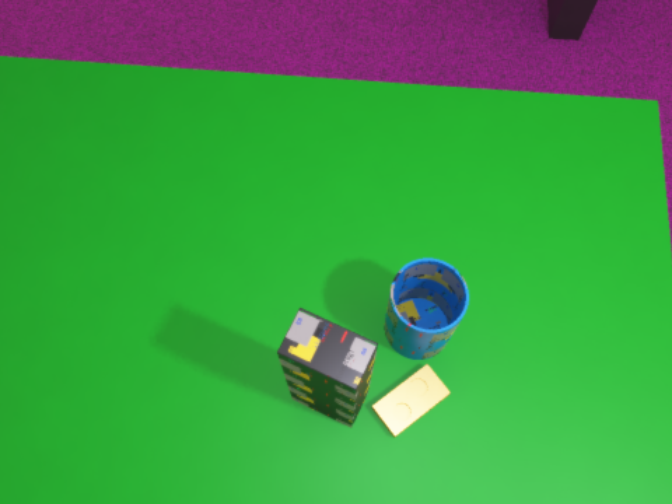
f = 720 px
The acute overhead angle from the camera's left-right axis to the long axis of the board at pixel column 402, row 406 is 37 deg.
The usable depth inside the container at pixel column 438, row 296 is 139 mm.
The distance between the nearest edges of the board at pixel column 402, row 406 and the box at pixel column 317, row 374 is 12 mm.
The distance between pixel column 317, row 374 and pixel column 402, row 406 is 253 mm.
